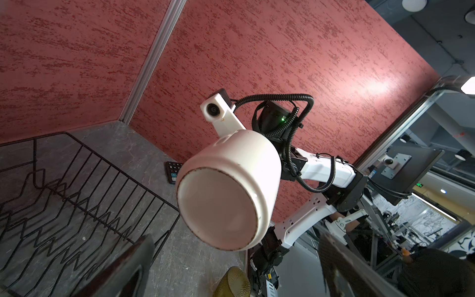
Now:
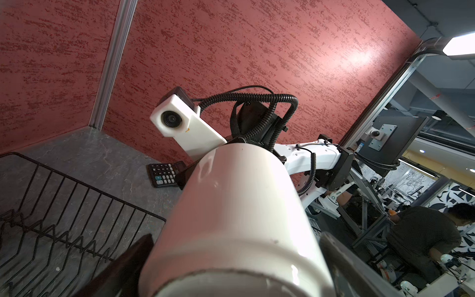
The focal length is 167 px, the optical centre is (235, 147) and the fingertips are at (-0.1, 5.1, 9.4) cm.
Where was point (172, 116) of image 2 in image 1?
[213, 108]
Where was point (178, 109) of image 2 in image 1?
[218, 104]
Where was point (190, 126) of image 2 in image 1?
[224, 117]
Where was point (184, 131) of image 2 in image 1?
[220, 120]
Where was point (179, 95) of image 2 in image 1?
[222, 94]
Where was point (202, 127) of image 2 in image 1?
[233, 120]
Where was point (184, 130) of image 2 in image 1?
[220, 119]
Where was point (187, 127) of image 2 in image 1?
[222, 118]
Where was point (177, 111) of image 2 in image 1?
[217, 105]
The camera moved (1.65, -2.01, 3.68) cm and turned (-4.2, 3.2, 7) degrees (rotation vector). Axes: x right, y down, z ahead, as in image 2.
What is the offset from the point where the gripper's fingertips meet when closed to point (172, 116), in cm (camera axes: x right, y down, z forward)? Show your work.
Match in image 1: (213, 108)
Lens distortion: small
Corrected for the turn = (213, 108) rotated by (4.2, -3.2, -7) degrees = (197, 98)
Parallax in x = 197 - 172 = 25 px
Pixels from centre = 197 - 235 = -38 px
Depth = (focal length * move right - pixels from centre * move ahead) / parallax = (167 * 1.65 - (-38) * 3.68) / 25 = (275.55 - (-139.84)) / 25 = 415.39 / 25 = 16.6 cm
Right of the camera ≈ -6.3 cm
Down from the camera ≈ -2.9 cm
From the fingertips = (right, down, depth) - fingertips = (-6.3, -2.9, 16.6) - (-0.1, 5.1, 9.4) = (-6.2, -8.0, 7.2) cm
Between the fingers? no
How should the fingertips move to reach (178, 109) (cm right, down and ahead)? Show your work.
Match in image 1: (218, 104)
Lens distortion: small
Corrected for the turn = (218, 104) rotated by (4.2, -3.2, -7) degrees = (202, 93)
Parallax in x = 202 - 178 = 24 px
Pixels from centre = 202 - 235 = -33 px
Depth = (focal length * move right - pixels from centre * move ahead) / parallax = (167 * 1.65 - (-33) * 3.68) / 24 = (275.55 - (-121.44)) / 24 = 396.99 / 24 = 16.5 cm
Right of the camera ≈ -5.7 cm
Down from the camera ≈ -3.5 cm
From the fingertips = (right, down, depth) - fingertips = (-5.7, -3.5, 16.5) - (-0.1, 5.1, 9.4) = (-5.6, -8.6, 7.1) cm
Between the fingers? no
